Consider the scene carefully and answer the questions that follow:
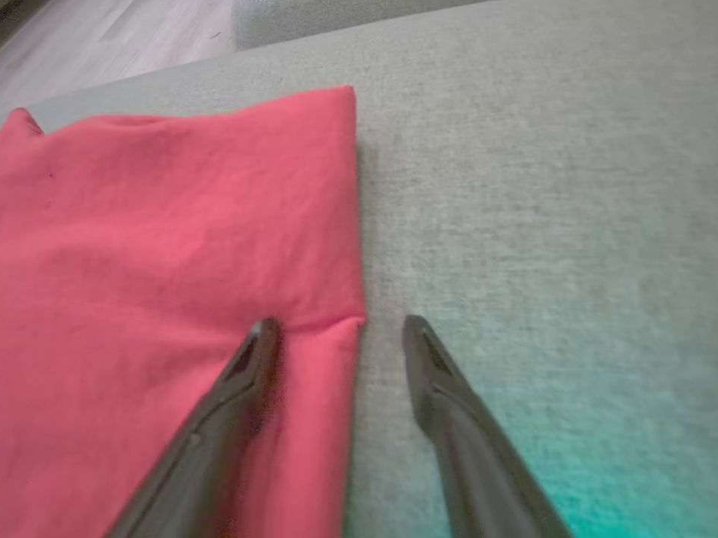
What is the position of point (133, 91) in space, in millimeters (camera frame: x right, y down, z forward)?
(-168, -133, 275)

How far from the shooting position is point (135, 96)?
269 millimetres

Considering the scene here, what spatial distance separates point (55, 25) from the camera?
178.1cm

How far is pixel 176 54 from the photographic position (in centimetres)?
119.5

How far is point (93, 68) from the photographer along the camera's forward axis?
132.0cm

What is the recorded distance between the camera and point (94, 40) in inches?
58.96

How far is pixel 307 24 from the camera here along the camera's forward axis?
1.284 ft

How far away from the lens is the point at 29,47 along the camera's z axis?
5.597 feet

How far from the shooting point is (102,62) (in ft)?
4.364

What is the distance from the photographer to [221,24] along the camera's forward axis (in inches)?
48.78
